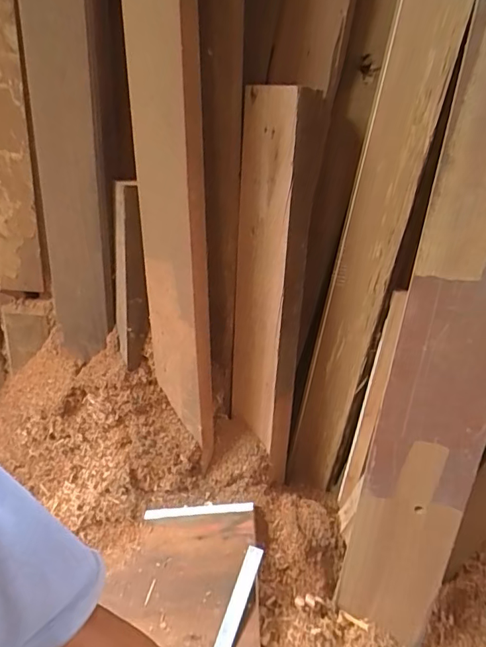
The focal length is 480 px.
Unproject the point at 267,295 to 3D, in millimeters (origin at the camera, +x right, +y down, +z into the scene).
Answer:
(44, -50, 853)

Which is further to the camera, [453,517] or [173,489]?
[173,489]

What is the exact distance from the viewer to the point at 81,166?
0.787 m

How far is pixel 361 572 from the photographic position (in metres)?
0.863

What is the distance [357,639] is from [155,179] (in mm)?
898

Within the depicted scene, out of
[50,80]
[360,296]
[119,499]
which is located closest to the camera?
[50,80]

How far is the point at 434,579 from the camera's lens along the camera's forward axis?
0.812 m

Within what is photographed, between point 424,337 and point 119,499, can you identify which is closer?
point 424,337

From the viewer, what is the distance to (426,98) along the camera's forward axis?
29.05 inches

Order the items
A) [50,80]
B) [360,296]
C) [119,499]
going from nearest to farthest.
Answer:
1. [50,80]
2. [360,296]
3. [119,499]

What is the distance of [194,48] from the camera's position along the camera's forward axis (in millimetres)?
607

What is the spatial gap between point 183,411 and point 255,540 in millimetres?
286

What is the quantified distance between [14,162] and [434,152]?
69.8 cm

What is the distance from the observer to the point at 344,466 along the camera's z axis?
104.4 centimetres

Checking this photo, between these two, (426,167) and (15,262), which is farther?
(15,262)

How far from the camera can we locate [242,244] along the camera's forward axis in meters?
0.838

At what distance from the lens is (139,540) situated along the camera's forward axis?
934mm

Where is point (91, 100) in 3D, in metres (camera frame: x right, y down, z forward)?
(-0.231, -0.339, 0.727)

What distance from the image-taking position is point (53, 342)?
99.3cm

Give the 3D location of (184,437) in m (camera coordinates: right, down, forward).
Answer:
(-0.116, 0.226, 0.946)

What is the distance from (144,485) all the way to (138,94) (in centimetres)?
71.9

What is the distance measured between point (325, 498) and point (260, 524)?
7.79 inches

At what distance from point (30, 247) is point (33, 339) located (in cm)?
20.9
